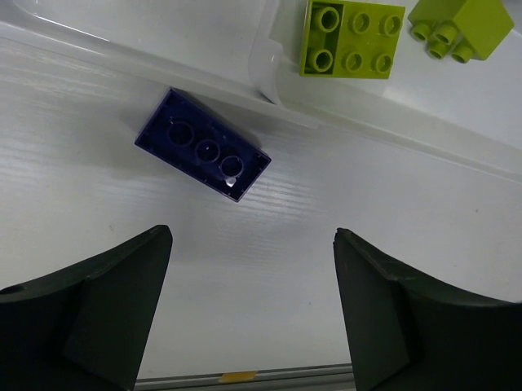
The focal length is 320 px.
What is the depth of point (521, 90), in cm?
21.1
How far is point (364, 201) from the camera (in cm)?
22.6
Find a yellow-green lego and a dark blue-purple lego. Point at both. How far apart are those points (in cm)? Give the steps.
Yellow-green lego: pixel (351, 37), depth ≈ 14.2 cm
Dark blue-purple lego: pixel (182, 134), depth ≈ 15.7 cm
Offset in the image plane ≈ 8.9 cm
Depth offset = 15.7 - 14.2 = 1.5 cm
Total distance = √(offset in the image plane² + depth offset²) = √(8.9² + 1.5²) = 9.0 cm
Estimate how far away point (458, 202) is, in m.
0.255
